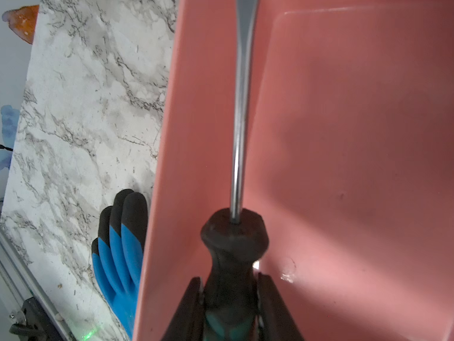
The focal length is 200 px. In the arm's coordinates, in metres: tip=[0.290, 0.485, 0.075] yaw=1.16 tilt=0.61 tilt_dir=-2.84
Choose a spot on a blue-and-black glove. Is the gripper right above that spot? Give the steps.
Blue-and-black glove: at (121, 246)
Spot straight below the gripper: (226, 290)
Error right in the image ≈ -0.109 m
Error up in the image ≈ -0.006 m (measured parallel to the ground, though from here the point appears above the landing spot)
Image right, in the arm's axes = (cos(yaw), sin(yaw)) = (cos(1.16), sin(1.16)) = (0.399, 0.917)
Image up, in the arm's axes = (-sin(yaw), cos(yaw)) = (-0.917, 0.399)
Move = error right · image right + error up · image up = -0.109 · (0.399, 0.917) + (-0.006) · (-0.917, 0.399) = (-0.038, -0.102) m
New position = tip + move = (0.290, 0.485) + (-0.038, -0.102) = (0.252, 0.383) m
Length of the move = √((-0.038)² + (-0.102)²) = 0.109 m
Lined up (within 0.02 m)? 0.109 ≥ 0.02, so no
